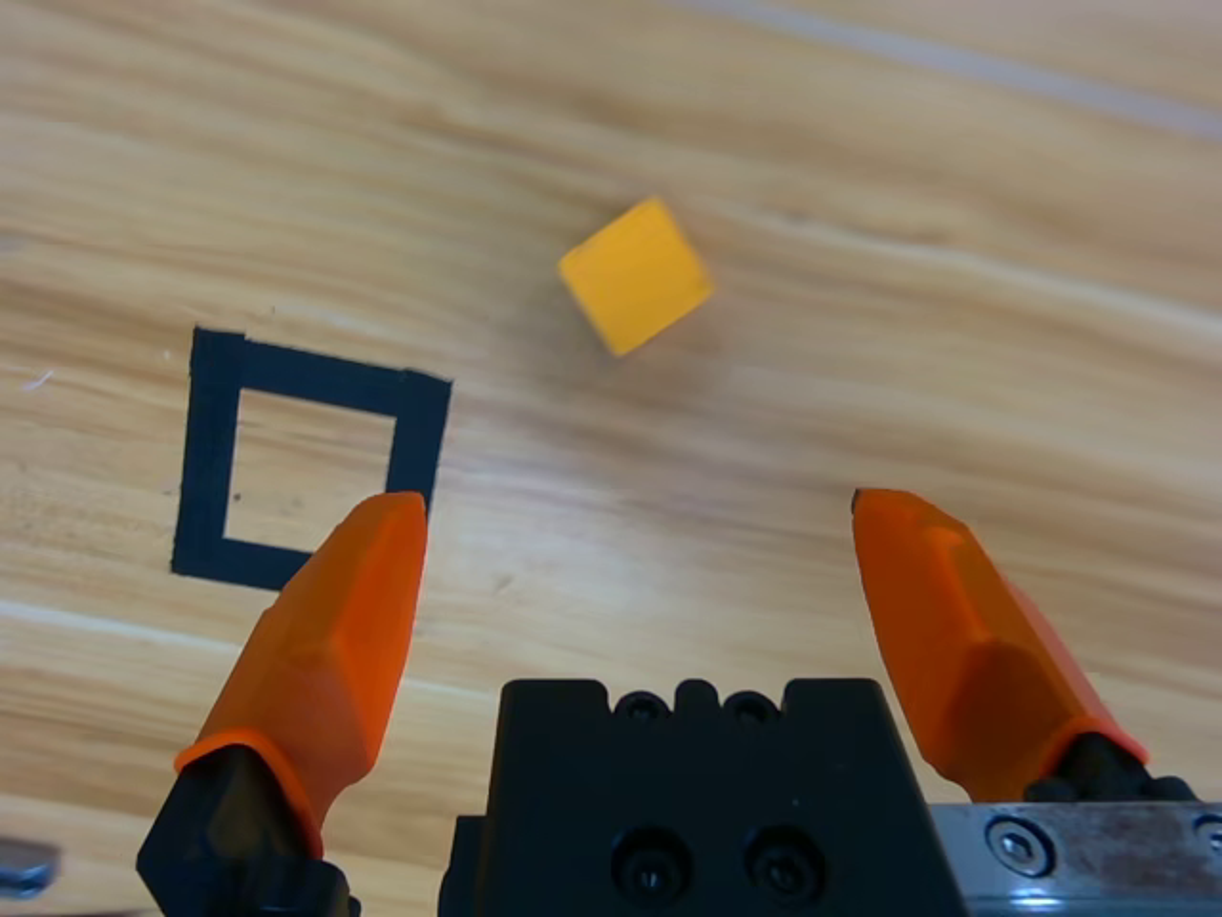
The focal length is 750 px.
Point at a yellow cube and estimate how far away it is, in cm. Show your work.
Position in the image: (634, 277)
Edges: (584, 311), (688, 242)
Size in pixels = sqrt((688 - 584)**2 + (311 - 242)**2) = 125 px
Real size ~ 4.1 cm
Distance = focal length * real size / size in pixels = 750 * 4.1 / 125 = 24.6 cm
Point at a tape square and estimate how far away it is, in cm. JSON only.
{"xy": [308, 484], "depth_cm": 30.3}
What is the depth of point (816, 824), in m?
0.067
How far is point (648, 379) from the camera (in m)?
0.296
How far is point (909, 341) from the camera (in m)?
0.294
